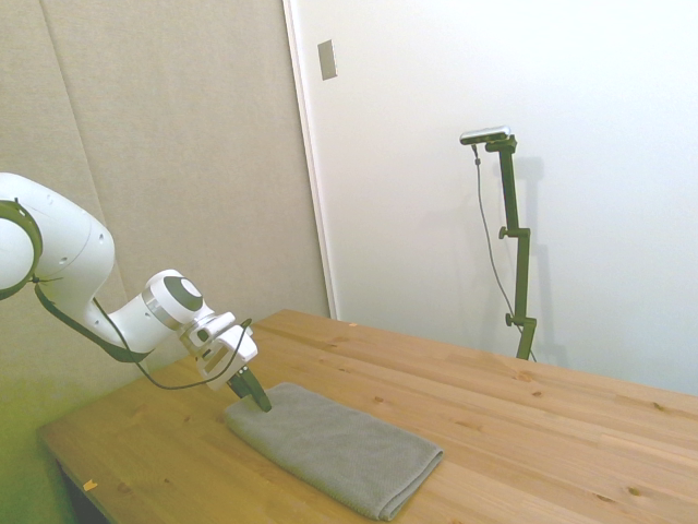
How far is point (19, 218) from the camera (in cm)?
43.4
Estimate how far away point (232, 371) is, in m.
0.85
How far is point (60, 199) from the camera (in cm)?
54.6
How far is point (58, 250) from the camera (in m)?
0.54
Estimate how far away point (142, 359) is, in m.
0.79
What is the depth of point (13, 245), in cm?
41.6
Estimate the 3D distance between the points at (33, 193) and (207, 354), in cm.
44.7
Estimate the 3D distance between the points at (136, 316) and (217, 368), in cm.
20.2
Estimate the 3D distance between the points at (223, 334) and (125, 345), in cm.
16.3
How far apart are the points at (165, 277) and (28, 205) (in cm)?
30.8
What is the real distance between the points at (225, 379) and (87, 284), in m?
0.37
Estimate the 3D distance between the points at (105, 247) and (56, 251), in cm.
6.9
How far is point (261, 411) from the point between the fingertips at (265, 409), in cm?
1.6
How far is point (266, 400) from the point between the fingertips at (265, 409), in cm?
2.8
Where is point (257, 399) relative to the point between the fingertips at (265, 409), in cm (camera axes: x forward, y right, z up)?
-2.3, -1.1, 2.9
